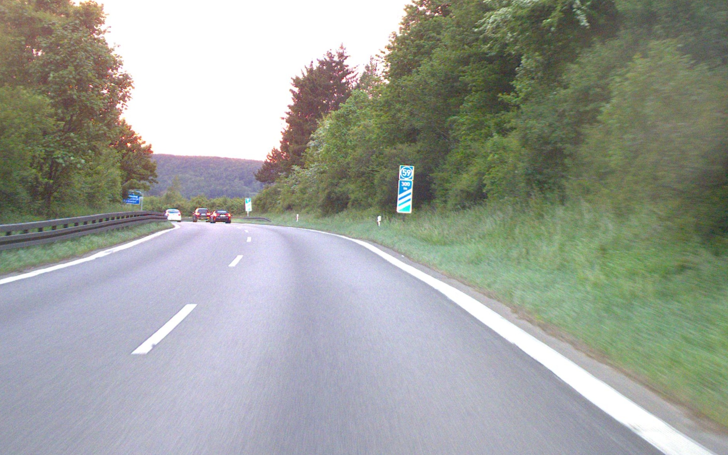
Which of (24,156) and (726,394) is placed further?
(24,156)

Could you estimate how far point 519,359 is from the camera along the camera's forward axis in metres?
12.7

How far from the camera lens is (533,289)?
1881cm

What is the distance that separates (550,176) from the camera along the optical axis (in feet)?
123

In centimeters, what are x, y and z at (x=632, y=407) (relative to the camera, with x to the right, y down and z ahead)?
(201, 134, 1001)

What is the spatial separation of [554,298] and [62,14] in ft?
139

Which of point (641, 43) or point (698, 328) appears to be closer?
point (698, 328)

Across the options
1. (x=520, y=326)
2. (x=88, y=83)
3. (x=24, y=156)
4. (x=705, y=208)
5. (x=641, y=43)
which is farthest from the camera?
(x=88, y=83)

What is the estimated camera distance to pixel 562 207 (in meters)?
35.2

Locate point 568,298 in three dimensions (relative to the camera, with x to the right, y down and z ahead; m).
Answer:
(2.67, 0.92, 17.49)

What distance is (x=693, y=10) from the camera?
35.2 metres

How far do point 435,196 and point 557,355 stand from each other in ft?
195

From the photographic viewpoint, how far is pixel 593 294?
1695cm

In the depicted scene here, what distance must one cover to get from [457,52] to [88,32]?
62.0 feet

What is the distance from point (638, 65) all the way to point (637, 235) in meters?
14.7

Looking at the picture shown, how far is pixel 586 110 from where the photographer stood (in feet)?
120

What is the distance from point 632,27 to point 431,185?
3472cm

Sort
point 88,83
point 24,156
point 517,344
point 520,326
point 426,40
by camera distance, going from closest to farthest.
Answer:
1. point 517,344
2. point 520,326
3. point 24,156
4. point 88,83
5. point 426,40

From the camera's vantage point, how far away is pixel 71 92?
175 feet

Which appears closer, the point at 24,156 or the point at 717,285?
the point at 717,285

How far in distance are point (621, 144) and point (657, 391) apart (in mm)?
21878

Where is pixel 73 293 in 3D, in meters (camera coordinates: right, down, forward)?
(-4.69, 1.05, 21.53)

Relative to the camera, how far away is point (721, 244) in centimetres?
1927
